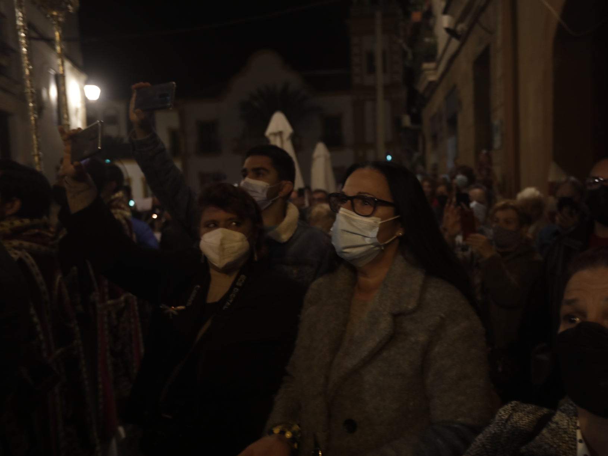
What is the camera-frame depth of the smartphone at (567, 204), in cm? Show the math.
Edge pixels: (556, 205), (579, 206)
Physical span parallel to the image plane ≈ 16.8 cm
Span in the image = √((579 - 556)² + (206 - 205)²) = 23 px
Focal length ≈ 610 px
Distance from the camera = focal length · physical span / span in the image = 610 · 16.8 / 23 = 445.6 cm
